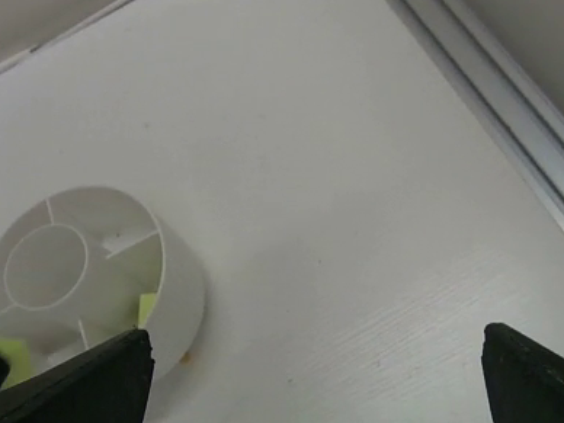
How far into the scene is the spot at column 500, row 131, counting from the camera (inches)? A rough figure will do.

19 in

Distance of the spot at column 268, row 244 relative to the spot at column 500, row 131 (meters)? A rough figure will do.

0.22 m

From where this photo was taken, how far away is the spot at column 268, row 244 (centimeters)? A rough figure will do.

49 cm

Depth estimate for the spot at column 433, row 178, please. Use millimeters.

475 mm

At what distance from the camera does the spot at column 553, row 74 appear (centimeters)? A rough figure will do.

49 cm

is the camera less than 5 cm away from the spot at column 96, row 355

no

